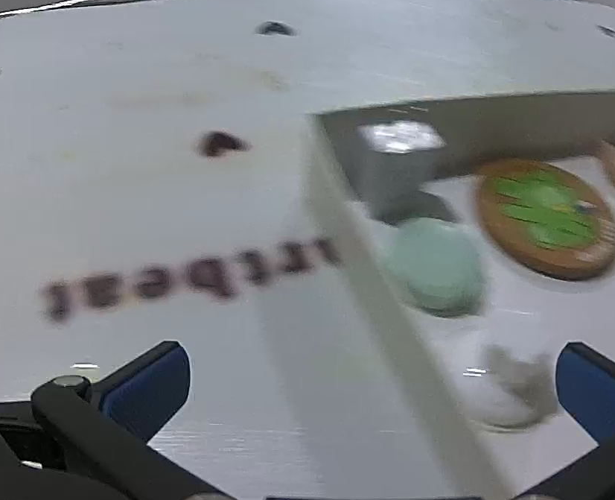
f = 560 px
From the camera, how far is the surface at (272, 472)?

~21 cm

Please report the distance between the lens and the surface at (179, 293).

~26 cm

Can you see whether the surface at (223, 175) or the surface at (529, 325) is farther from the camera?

The surface at (223, 175)

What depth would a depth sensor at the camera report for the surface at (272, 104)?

~37 cm

